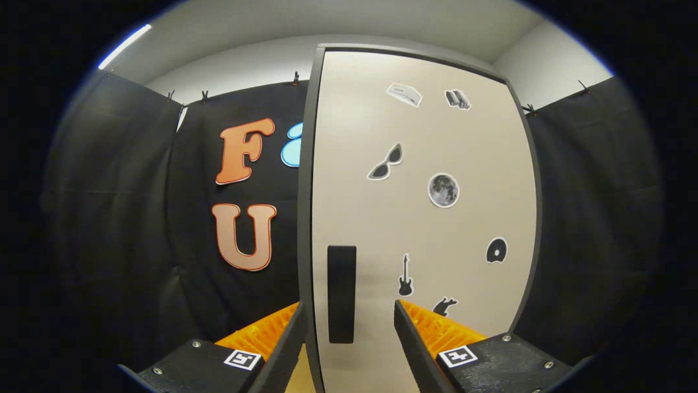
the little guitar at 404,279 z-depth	23 cm
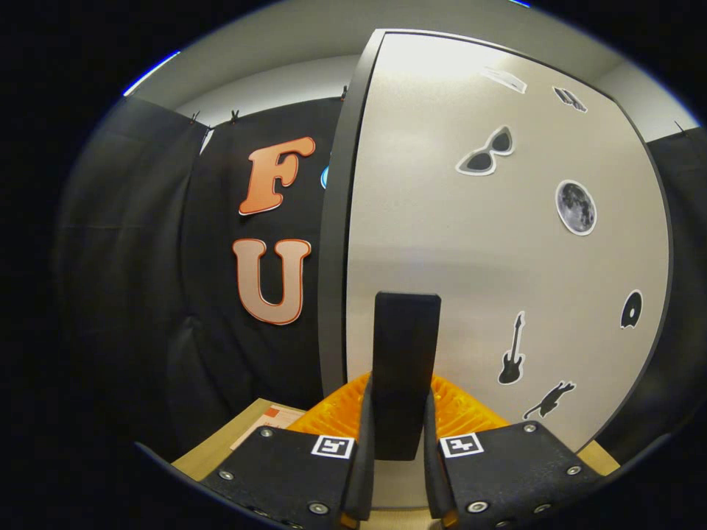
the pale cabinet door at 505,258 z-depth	13 cm
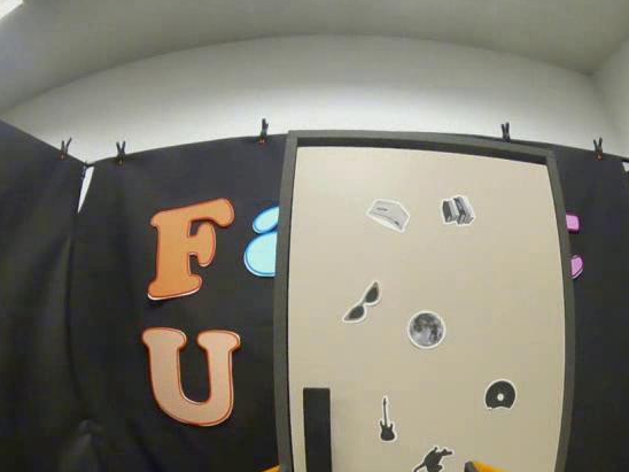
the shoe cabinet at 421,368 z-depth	37 cm
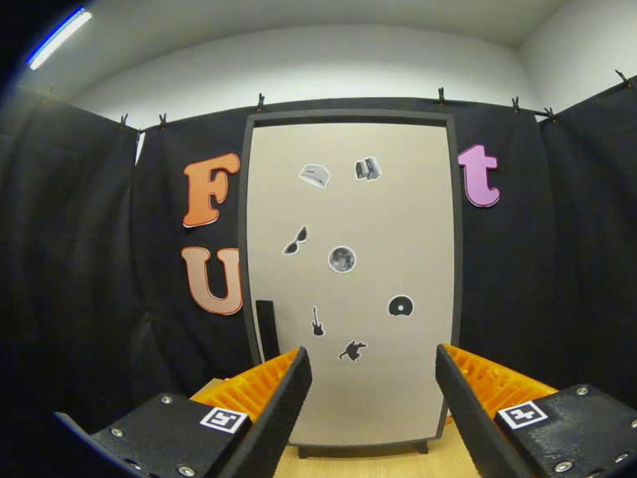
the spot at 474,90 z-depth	117 cm
